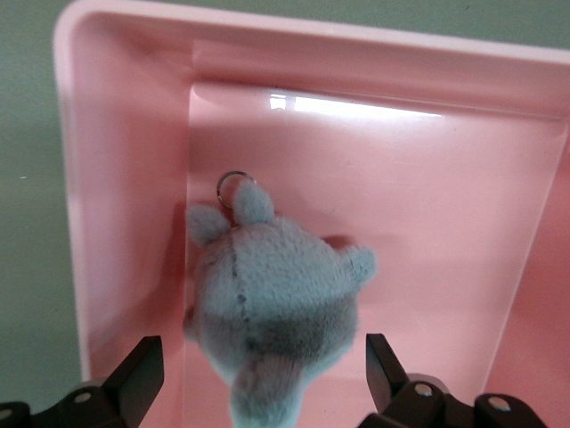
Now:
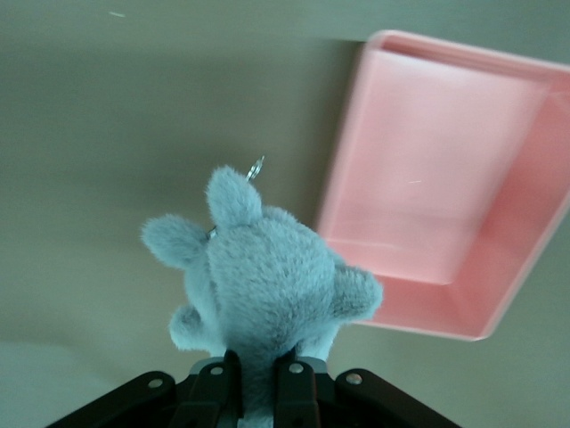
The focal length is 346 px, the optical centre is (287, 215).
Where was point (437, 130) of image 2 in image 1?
[360, 230]
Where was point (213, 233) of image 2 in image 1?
moved
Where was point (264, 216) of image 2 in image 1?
moved
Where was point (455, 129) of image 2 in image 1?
[395, 225]
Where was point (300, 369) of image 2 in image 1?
on the gripper
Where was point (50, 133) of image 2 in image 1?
out of view
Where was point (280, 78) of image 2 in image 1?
[35, 158]
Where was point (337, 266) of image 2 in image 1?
moved
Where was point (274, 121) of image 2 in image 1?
[47, 237]
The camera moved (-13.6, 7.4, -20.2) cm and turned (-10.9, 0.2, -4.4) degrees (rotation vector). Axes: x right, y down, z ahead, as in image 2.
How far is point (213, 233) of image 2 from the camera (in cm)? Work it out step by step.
Match in image 1: it moved, so can't triangulate
Depth by eye ≈ 13.3 cm
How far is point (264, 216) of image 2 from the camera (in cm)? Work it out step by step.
Match in image 1: it moved, so can't triangulate
Depth by eye ≈ 13.4 cm
